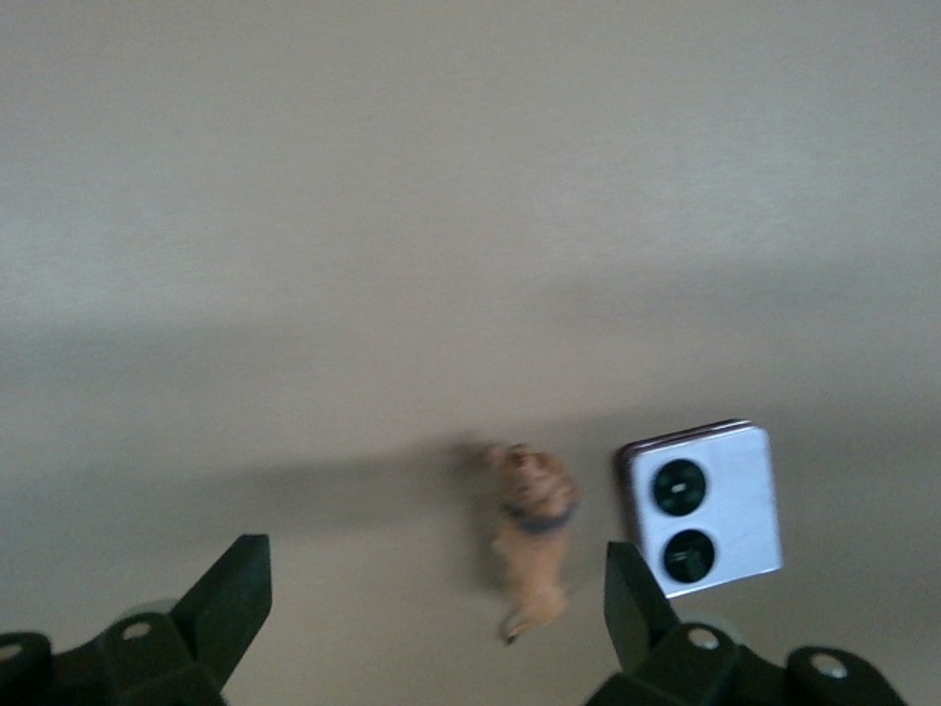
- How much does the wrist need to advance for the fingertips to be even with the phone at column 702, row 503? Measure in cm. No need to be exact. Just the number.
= 13
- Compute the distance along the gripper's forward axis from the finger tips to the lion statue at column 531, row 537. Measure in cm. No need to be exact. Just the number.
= 9
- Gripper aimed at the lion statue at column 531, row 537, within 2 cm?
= No
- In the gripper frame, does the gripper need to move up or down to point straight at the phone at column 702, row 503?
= down
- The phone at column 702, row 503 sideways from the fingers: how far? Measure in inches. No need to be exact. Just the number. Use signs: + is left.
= -5
